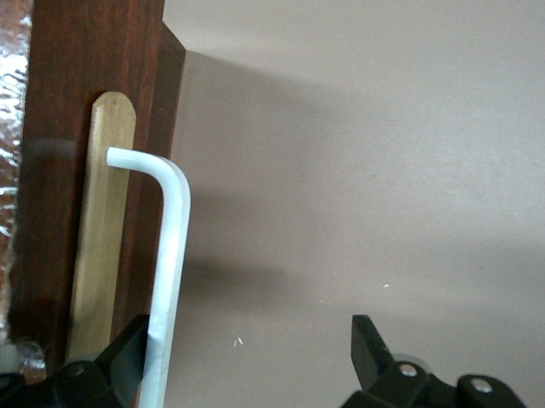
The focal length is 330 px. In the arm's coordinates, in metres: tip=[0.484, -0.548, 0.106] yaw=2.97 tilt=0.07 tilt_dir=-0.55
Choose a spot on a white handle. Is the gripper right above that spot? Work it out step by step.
White handle: pixel (162, 169)
Spot straight below the gripper: (272, 273)
Offset right in the image ~ -0.030 m
Offset up in the image ~ 0.079 m
Image right, in the arm's axes = (cos(yaw), sin(yaw)) = (cos(2.97), sin(2.97)) = (-0.985, 0.171)
Image up, in the arm's axes = (-sin(yaw), cos(yaw)) = (-0.171, -0.985)
Move = offset right * image right + offset up * image up = -0.030 * (-0.985, 0.171) + 0.079 * (-0.171, -0.985) = (0.016, -0.083) m
Target = tip + move = (0.484, -0.548) + (0.016, -0.083) = (0.500, -0.631) m
Length of the move = sqrt(0.016**2 + (-0.083)**2) = 0.085 m
Lined up (within 0.02 m)? 0.085 >= 0.02, so no
